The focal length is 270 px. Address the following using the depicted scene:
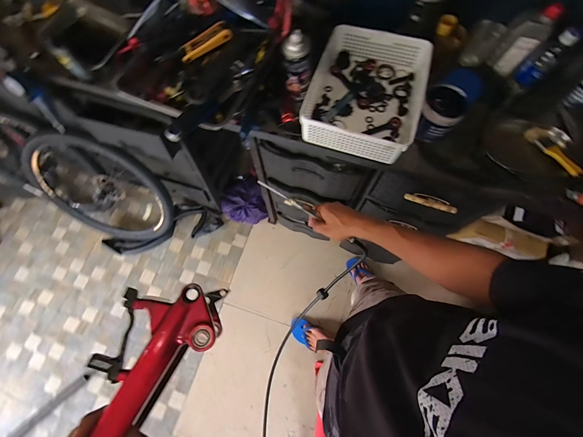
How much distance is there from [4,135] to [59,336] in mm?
1037

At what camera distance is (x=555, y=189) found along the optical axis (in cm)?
61.6

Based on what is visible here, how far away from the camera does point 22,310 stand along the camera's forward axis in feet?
4.66

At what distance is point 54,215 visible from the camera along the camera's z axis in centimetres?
160.5

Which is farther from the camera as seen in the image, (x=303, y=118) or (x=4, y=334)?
(x=4, y=334)

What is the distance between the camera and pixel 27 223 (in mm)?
1608

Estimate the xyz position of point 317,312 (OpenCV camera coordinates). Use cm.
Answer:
(13.3, 47.6, 137.1)

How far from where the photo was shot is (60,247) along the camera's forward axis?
59.54 inches

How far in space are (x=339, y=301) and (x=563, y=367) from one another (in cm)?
125.8

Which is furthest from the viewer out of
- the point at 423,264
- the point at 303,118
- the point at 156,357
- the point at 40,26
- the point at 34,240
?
the point at 34,240

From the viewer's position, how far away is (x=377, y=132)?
66.4cm

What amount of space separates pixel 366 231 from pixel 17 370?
184.1cm

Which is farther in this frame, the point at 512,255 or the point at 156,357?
the point at 512,255

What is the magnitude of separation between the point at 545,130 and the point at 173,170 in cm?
130.9

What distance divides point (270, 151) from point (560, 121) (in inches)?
30.33

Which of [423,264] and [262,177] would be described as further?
[262,177]

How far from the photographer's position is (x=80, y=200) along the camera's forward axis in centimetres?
157.5

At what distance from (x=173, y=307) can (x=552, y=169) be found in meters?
0.87

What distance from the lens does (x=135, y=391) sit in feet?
0.95

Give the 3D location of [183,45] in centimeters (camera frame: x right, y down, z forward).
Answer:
(-26.3, -42.0, 65.8)

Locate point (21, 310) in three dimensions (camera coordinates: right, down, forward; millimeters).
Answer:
(-1421, 486, 1423)

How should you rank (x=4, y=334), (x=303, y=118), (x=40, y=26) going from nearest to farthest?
1. (x=303, y=118)
2. (x=40, y=26)
3. (x=4, y=334)

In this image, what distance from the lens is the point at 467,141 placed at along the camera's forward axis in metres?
0.66
